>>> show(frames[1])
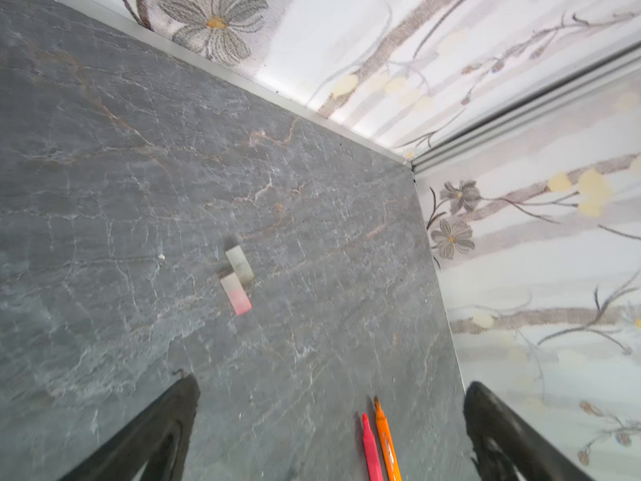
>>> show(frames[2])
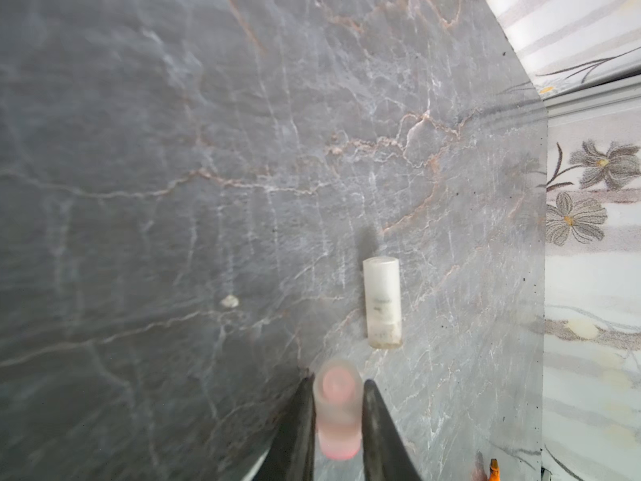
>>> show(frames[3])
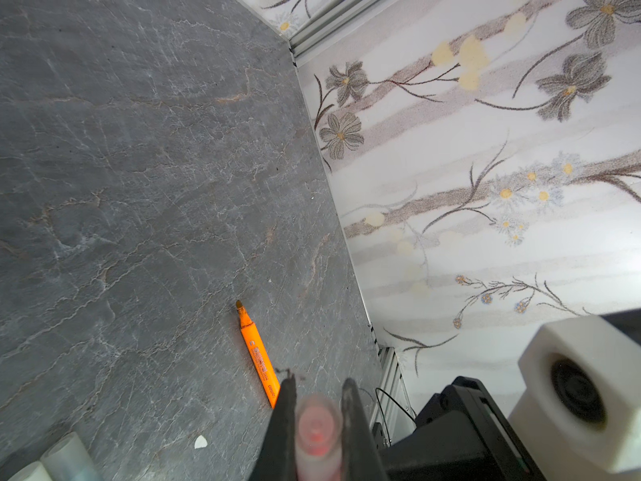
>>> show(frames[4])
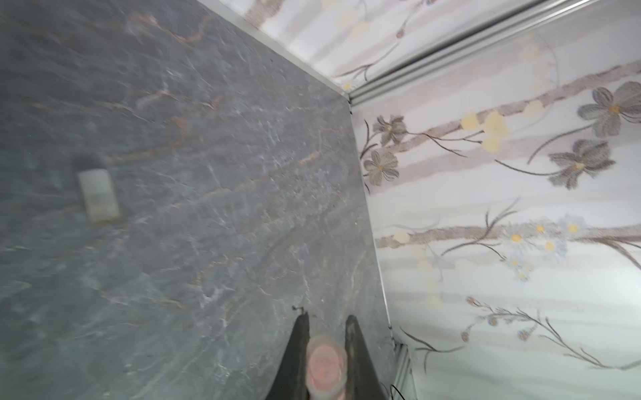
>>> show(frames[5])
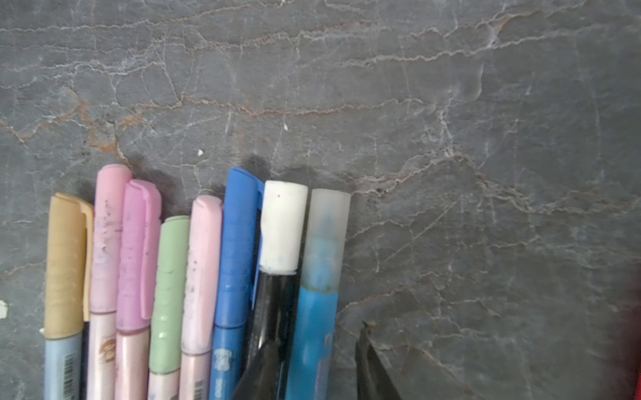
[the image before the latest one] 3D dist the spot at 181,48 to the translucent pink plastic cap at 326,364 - 29.3 cm
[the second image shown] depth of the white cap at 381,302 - 11.1 cm
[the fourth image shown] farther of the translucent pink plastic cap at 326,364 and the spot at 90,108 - The spot at 90,108
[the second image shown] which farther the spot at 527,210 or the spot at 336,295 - The spot at 527,210
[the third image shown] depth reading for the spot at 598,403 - 7.9 cm
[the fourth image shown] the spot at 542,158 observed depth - 49.1 cm
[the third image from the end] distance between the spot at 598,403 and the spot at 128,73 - 34.4 cm
